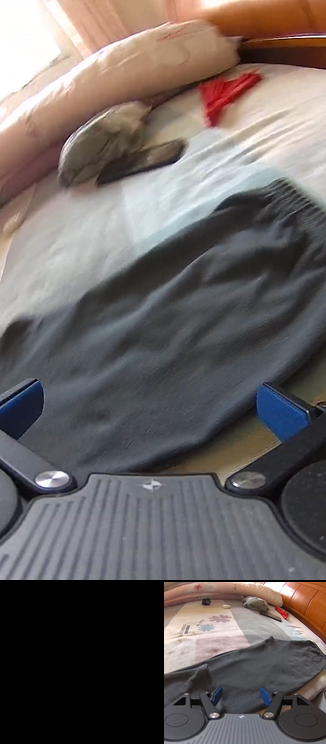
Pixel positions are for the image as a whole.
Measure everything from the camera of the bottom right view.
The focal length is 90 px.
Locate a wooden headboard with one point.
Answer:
(317, 607)

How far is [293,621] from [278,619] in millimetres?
215

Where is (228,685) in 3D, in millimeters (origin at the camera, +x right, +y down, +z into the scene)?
(-34, 46, 183)

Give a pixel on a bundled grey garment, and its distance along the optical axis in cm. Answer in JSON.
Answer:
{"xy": [255, 603], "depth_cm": 55.7}

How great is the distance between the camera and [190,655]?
8.85 inches

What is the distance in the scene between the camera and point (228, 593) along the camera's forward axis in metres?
0.661

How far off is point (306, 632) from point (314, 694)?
54.2cm

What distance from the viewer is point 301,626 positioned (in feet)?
2.116

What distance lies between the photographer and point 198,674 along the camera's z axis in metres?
0.170

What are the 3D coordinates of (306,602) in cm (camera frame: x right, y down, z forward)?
(64.8, -64.6, 65.7)

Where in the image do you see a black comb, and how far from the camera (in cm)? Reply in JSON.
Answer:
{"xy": [206, 601], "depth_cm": 53.0}

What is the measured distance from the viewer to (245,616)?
47.6 cm

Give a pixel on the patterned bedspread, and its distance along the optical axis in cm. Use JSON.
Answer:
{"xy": [205, 634], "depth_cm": 30.2}

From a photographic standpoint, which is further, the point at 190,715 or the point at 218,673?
the point at 218,673

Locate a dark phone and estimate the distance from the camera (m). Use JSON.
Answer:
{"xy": [272, 616], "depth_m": 0.574}

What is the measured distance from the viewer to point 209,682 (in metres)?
0.172

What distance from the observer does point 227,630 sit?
0.340 meters

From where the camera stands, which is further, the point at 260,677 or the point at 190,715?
the point at 260,677

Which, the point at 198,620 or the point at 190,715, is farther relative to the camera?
the point at 198,620

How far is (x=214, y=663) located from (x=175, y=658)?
12.3 centimetres

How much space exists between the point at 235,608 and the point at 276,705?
24.89 inches

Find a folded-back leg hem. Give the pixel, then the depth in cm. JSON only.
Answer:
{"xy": [205, 672], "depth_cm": 17.3}

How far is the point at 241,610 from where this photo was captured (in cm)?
52.8
